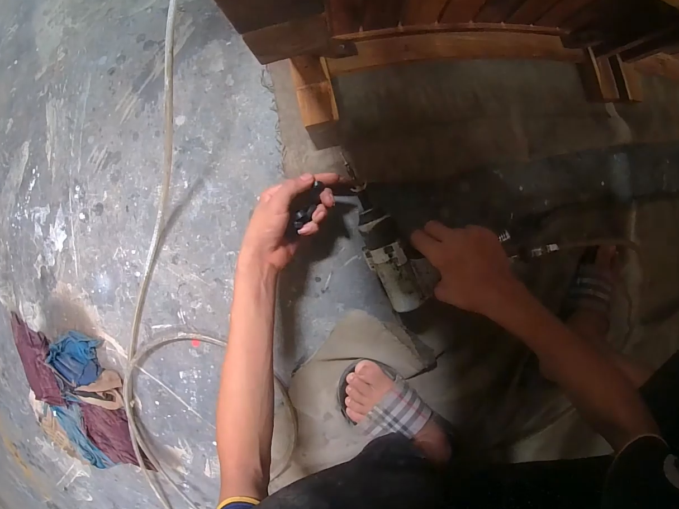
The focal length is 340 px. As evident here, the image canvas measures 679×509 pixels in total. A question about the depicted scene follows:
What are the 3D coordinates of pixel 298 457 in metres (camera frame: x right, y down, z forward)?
(-0.069, 0.353, 0.520)

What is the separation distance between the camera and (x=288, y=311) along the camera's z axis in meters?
0.49

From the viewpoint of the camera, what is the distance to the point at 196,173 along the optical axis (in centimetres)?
45.8

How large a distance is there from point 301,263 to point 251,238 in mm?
114

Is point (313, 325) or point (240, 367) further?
point (313, 325)

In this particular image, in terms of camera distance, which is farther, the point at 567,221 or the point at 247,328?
the point at 567,221

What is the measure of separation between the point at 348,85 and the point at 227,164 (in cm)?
20.0

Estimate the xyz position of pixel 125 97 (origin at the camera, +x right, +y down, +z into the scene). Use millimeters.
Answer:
(-343, -264, 434)

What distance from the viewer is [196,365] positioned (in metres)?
0.51

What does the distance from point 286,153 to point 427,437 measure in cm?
43.7

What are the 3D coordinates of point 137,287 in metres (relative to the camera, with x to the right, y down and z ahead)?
(-0.327, 0.048, 0.484)

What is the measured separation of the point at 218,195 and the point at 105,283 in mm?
267

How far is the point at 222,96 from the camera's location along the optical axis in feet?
1.43

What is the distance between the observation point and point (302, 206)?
1.322ft

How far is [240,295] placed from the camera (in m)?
0.38

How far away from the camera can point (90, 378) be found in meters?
0.50

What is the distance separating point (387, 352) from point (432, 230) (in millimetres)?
193

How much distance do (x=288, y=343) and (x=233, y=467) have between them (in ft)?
0.71

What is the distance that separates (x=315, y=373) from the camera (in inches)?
19.37

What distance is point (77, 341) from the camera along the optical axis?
0.50m

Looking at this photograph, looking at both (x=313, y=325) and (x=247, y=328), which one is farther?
(x=313, y=325)
